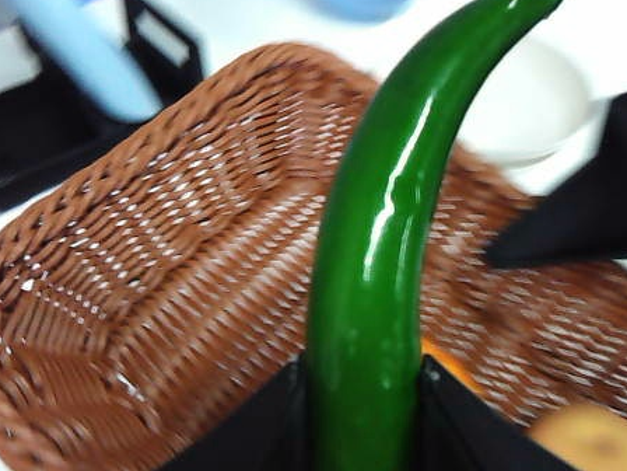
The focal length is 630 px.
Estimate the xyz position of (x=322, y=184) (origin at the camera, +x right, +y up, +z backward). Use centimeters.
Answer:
(0.6, 3.2, -39.5)

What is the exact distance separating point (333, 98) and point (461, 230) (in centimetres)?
10.5

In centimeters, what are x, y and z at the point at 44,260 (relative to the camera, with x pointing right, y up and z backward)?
(-12.2, -1.1, -30.1)

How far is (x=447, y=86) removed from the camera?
0.13 metres

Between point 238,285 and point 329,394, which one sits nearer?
point 329,394

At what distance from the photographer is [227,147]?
1.148 feet

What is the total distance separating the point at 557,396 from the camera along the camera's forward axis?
1.070ft

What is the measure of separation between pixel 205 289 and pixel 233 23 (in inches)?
15.32

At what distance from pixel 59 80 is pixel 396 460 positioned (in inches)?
20.34

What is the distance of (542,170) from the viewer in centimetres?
53.2

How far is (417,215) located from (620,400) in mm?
249

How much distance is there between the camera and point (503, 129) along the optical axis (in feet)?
1.85

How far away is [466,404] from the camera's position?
103 millimetres

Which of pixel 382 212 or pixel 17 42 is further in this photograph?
pixel 17 42

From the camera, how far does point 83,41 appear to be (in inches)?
16.01

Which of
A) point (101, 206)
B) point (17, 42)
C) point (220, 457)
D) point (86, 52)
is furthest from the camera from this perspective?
point (17, 42)

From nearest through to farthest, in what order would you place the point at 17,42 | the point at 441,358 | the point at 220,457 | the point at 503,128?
the point at 220,457 → the point at 441,358 → the point at 503,128 → the point at 17,42

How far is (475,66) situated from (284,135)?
0.811 ft

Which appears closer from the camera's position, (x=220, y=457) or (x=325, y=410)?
(x=220, y=457)

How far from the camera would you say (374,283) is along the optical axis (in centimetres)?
11.6

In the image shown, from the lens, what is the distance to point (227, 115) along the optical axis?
341 millimetres

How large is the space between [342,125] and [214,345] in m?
0.14

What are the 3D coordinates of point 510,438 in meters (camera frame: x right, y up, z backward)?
(0.029, -0.030, -0.091)
